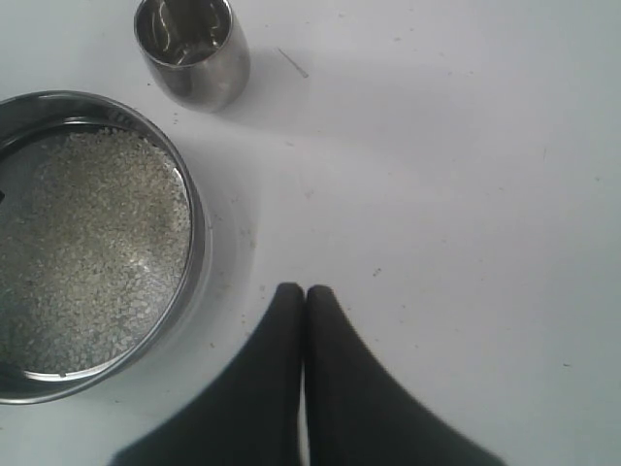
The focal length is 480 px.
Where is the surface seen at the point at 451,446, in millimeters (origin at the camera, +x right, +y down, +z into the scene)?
(18, 29, 60)

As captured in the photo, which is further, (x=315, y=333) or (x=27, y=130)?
(x=27, y=130)

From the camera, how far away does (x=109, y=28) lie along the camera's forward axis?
1.478ft

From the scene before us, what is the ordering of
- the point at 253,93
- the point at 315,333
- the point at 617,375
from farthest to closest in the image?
the point at 253,93 → the point at 617,375 → the point at 315,333

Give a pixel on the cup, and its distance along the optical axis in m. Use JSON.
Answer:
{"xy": [191, 43], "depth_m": 0.405}

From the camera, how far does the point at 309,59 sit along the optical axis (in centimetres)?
43.0

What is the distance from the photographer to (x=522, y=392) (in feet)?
1.117

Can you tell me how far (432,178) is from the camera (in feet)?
1.282

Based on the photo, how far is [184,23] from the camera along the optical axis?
1.260 feet

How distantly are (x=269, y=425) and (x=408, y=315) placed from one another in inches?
12.24

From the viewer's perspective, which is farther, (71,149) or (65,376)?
(71,149)

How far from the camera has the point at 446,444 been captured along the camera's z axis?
2.37 inches

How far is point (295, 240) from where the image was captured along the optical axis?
15.05 inches

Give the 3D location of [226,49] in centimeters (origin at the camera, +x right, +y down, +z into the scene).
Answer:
(-6.0, -12.0, 35.0)

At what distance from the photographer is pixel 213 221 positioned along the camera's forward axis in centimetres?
39.1

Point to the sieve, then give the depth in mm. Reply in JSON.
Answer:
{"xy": [200, 243], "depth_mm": 367}

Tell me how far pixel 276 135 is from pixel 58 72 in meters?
0.210

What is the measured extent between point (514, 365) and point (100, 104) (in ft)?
1.206

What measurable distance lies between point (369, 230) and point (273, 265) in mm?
81
